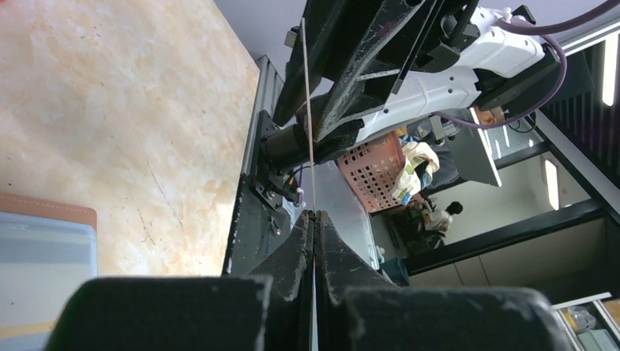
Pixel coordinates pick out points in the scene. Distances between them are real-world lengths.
Prompt: What distance separates point (554, 143) from point (176, 236)?
Response: 5523 mm

Prompt: Does point (591, 196) sit beyond the 9000 mm mark from the camera? Yes or no?
Response: no

Prompt: I'm wondering how far point (205, 34) is from point (551, 173).
Response: 5468 mm

Prompt: Which has the larger distance to the camera, point (285, 336) or point (176, 236)?
Response: point (176, 236)

Prompt: What's the z-distance of point (554, 143) from the camera?
Response: 4574 mm

Prompt: Say the depth of point (167, 241).
Response: 294 mm

